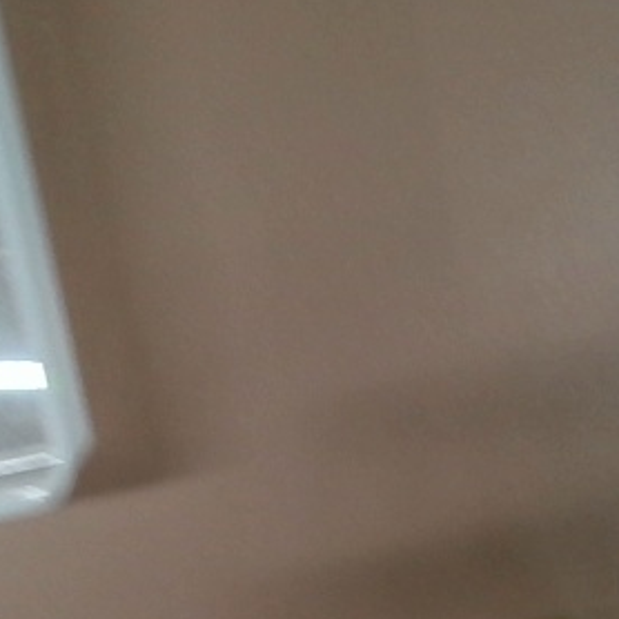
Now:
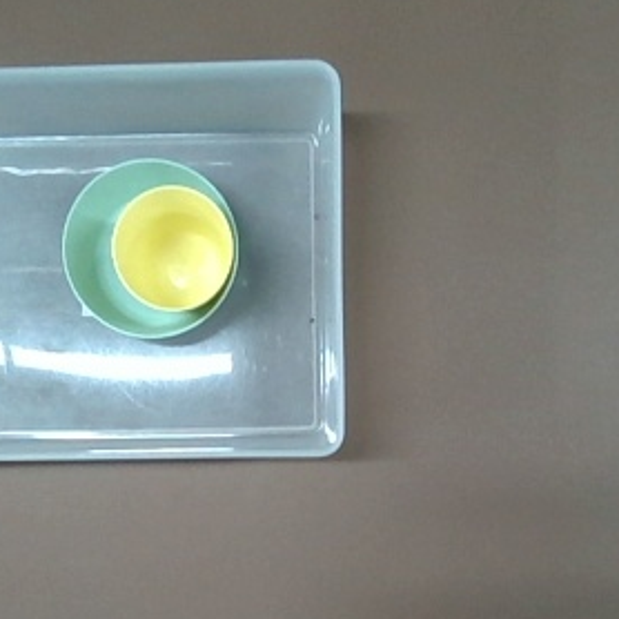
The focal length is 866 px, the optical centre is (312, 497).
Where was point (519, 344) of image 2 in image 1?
[387, 236]
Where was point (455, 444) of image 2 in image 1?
[312, 425]
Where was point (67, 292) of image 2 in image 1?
out of view
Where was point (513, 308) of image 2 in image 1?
[365, 177]
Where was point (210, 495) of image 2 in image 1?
out of view
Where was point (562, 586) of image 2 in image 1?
out of view
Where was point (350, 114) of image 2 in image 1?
out of view
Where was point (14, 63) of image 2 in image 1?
out of view
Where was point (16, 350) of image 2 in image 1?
out of view
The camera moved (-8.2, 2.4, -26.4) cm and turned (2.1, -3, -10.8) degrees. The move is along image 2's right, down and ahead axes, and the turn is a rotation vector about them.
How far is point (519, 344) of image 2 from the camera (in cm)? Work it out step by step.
Match in image 1: (387, 236)
Lens distortion: small
Corrected for the turn = (387, 236) rotated by (-2.1, 3, 10.8) degrees = (476, 291)
Disparity in y = 291 - 344 = -53 px
Pixels from centre = 291 - 497 = -206 px
Depth = (focal length * move down - pixels from centre * move ahead) / disparity = (866 * 2.4 - (-206) * (-26.4)) / (-53) = (2078.4 - 5438.4) / (-53) = -3360 / (-53) = 63.4 cm
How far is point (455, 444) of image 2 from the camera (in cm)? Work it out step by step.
Match in image 1: (312, 425)
Lens distortion: small
Corrected for the turn = (312, 425) rotated by (-2.1, 3, 10.8) degrees = (368, 462)
Disparity in x = 368 - 455 = -87 px
Pixels from centre = 368 - 312 = 56 px
Depth = (focal length * move right - pixels from centre * move ahead) / disparity = (866 * (-8.2) - 56 * (-26.4)) / (-87) = (-7101.2 - (-1478.4)) / (-87) = -5622.8 / (-87) = 64.6 cm
